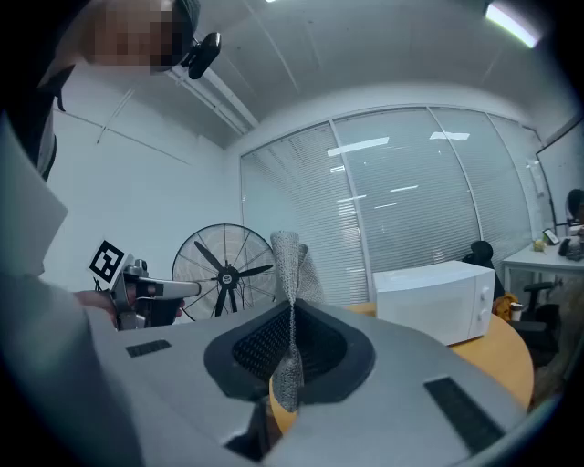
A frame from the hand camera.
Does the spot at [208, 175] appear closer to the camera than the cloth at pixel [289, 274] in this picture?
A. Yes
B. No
B. No
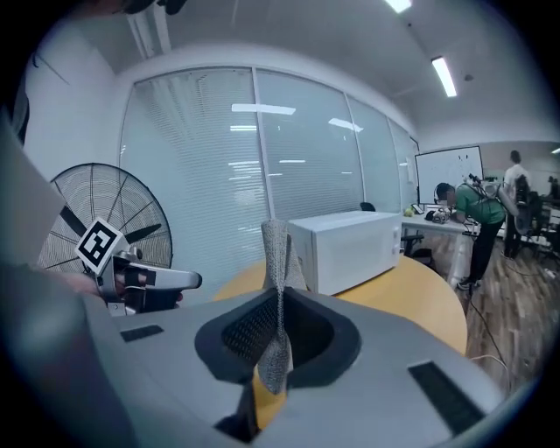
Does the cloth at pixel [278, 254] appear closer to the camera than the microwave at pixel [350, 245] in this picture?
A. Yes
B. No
A. Yes
